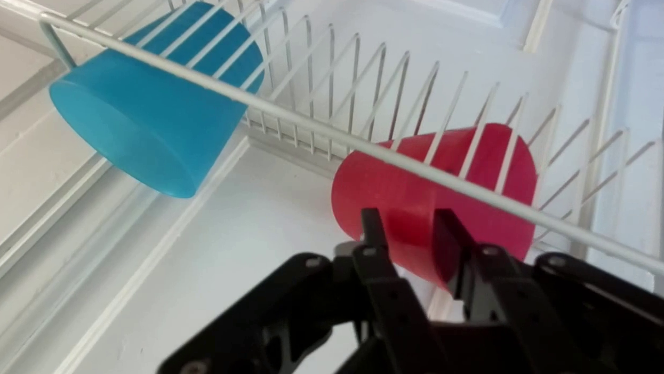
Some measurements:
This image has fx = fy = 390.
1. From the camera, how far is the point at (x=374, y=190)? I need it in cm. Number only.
17.9
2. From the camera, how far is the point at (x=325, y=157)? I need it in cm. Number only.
29.0
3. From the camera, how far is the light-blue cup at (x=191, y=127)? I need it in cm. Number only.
17.6
